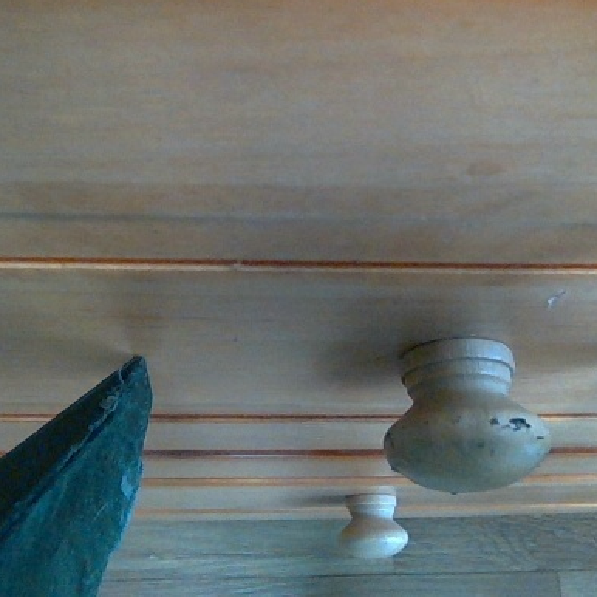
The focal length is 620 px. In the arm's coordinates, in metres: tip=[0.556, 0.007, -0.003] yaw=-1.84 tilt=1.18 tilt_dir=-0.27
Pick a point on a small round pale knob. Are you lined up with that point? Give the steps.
Small round pale knob: pixel (370, 535)
Spot straight below the gripper: (391, 371)
Offset right in the image ≈ 0.004 m
Offset up in the image ≈ 0.003 m
Image right, in the arm's axes = (cos(yaw), sin(yaw)) = (cos(-1.84), sin(-1.84)) = (-0.266, -0.964)
Image up, in the arm's axes = (-sin(yaw), cos(yaw)) = (0.964, -0.266)
Move = offset right · image right + offset up · image up = 0.004 · (-0.266, -0.964) + 0.003 · (0.964, -0.266) = (0.002, -0.005) m
Target = tip + move = (0.556, 0.007) + (0.002, -0.005) = (0.558, 0.002) m
Length of the move = √(0.002² + (-0.005)²) = 0.005 m
Lined up (within 0.02 m)? 0.005 < 0.02, so yes
